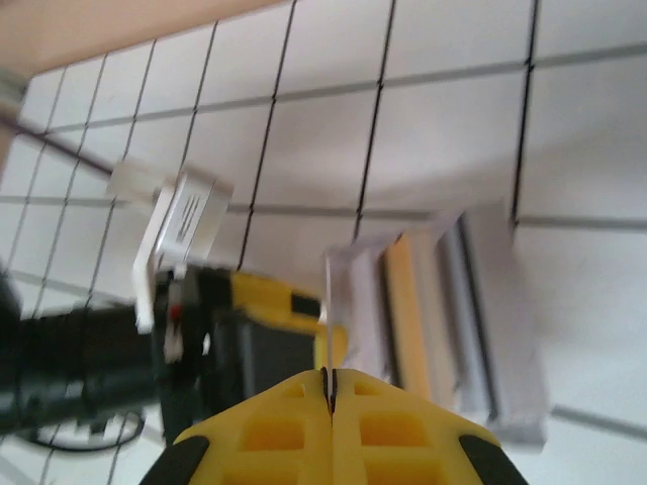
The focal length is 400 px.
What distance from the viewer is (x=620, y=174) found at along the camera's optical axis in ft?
0.690

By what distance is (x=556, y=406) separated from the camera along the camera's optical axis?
0.203 metres

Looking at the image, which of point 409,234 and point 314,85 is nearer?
point 409,234

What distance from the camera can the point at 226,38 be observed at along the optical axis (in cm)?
39.7

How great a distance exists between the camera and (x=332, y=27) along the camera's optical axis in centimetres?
33.1

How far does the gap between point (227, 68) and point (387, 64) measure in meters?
0.171

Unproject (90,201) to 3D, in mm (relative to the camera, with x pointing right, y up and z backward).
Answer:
(-269, 52, -459)

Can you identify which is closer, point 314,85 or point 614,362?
point 614,362

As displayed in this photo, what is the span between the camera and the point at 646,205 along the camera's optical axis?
0.202 metres

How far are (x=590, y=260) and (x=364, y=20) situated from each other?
0.241 m

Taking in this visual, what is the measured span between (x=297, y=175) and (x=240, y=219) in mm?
64

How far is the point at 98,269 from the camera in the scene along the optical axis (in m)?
0.424

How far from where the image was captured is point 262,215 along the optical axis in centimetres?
32.7

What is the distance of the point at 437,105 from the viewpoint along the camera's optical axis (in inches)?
10.63

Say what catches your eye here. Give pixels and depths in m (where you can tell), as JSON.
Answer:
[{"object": "gold card", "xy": [404, 303], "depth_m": 0.194}, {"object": "case", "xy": [327, 303]}]

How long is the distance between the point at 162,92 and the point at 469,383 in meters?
0.421

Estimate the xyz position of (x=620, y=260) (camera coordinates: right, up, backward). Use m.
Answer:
(0.152, -0.007, -0.203)

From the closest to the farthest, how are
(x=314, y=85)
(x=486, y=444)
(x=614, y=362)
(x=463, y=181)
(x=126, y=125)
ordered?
(x=486, y=444) → (x=614, y=362) → (x=463, y=181) → (x=314, y=85) → (x=126, y=125)
